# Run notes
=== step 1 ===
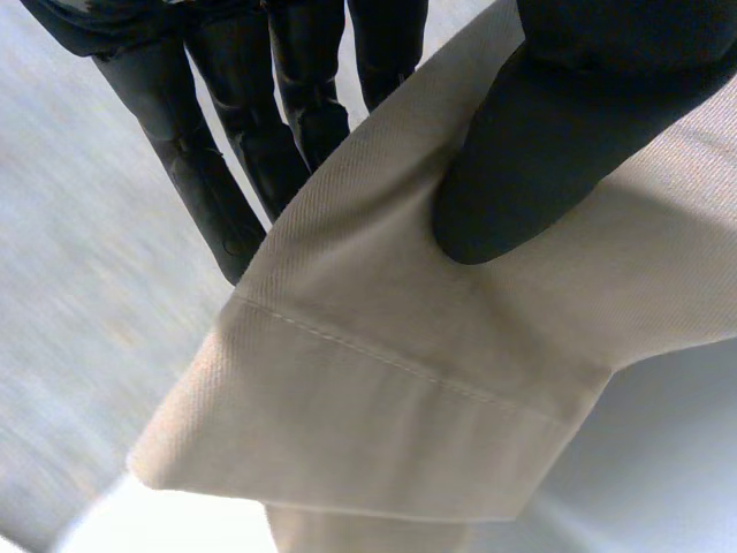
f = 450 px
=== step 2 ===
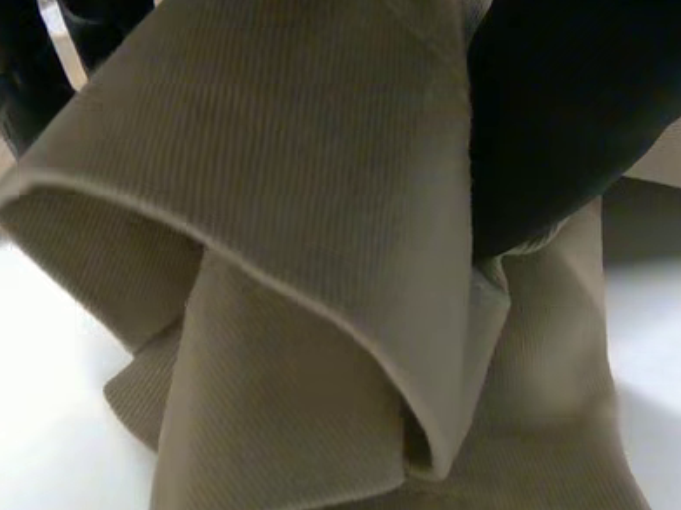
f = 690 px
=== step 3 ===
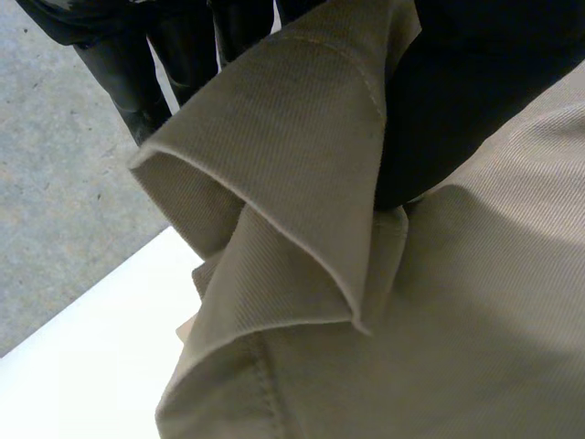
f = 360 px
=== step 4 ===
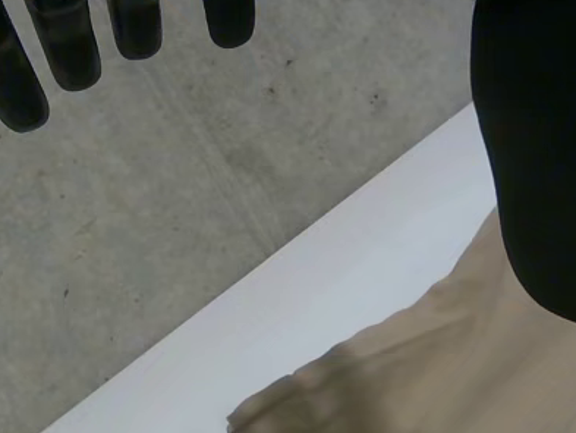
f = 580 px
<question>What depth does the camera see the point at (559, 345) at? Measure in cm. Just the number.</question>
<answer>26.3</answer>
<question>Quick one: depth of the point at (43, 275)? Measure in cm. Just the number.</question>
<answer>55.3</answer>
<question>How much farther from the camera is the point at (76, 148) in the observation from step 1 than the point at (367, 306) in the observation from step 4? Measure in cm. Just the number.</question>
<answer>13.7</answer>
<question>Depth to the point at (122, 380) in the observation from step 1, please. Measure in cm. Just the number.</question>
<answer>59.0</answer>
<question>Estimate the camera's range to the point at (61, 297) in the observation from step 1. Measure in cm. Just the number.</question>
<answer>55.2</answer>
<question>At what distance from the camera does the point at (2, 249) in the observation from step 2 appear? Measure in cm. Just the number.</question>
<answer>28.6</answer>
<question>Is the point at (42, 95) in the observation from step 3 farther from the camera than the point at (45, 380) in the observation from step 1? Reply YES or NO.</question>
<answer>NO</answer>
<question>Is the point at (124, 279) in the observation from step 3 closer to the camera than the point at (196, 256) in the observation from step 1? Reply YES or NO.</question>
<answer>YES</answer>
